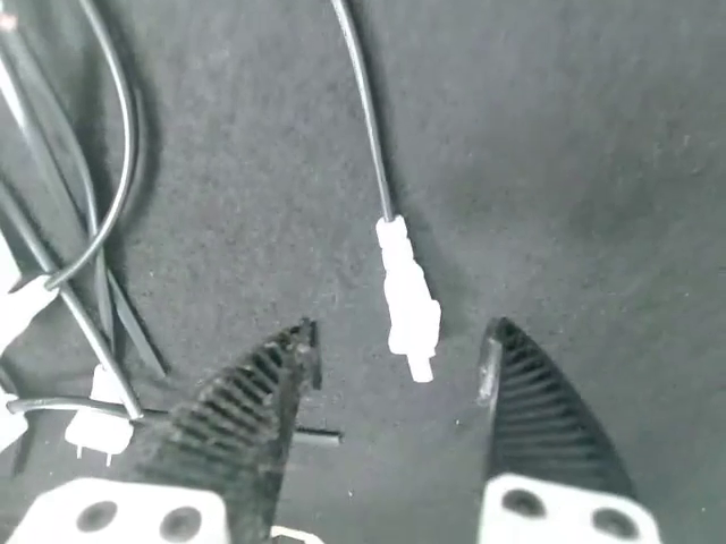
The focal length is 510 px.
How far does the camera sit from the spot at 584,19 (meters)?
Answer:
Approx. 0.123m
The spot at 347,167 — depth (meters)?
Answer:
Approx. 0.147m
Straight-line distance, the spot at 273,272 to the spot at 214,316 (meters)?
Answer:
Approx. 0.030m
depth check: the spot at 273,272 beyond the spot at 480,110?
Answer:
Yes
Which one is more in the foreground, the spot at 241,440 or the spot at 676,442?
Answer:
The spot at 241,440
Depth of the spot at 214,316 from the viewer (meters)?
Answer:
Approx. 0.181m
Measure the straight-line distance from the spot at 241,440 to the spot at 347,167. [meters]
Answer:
Approx. 0.084m
